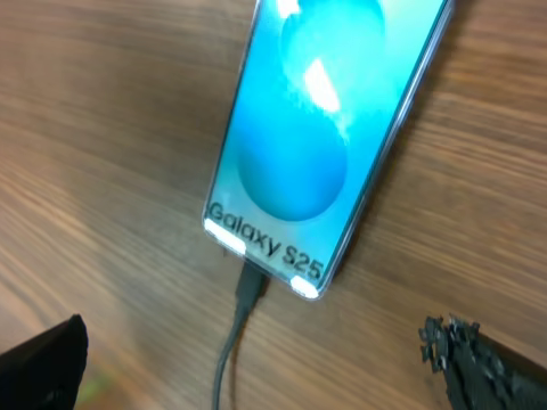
Q: How far into the scene is the spot at pixel <119, 153>, counting from the camera?
A: 34.5 centimeters
B: 21.5 centimeters
C: 13.4 centimeters
A: B: 21.5 centimeters
Q: How far into the scene is the spot at pixel <106, 80>, counting from the camera?
A: 36.9 centimeters
B: 6.5 centimeters
C: 20.7 centimeters
D: 11.6 centimeters
A: C: 20.7 centimeters
Q: How far into the scene is the spot at pixel <184, 222>, counting from the camera?
A: 3.0 centimeters
B: 5.7 centimeters
C: 10.7 centimeters
D: 20.3 centimeters
A: D: 20.3 centimeters
Q: How far into the scene is the spot at pixel <176, 170>, counting from the camera?
A: 9.2 centimeters
B: 19.7 centimeters
A: B: 19.7 centimeters
Q: How far into the scene is the spot at pixel <375, 303>, counting from the camera?
A: 27.8 centimeters
B: 16.0 centimeters
A: B: 16.0 centimeters
Q: How far into the scene is the spot at pixel <494, 316>, counting from the camera?
A: 13.9 centimeters
B: 29.4 centimeters
A: A: 13.9 centimeters
Q: What's the range from the camera to the spot at pixel <347, 231>?
A: 7.3 centimeters
B: 14.9 centimeters
C: 30.4 centimeters
D: 62.2 centimeters
A: B: 14.9 centimeters
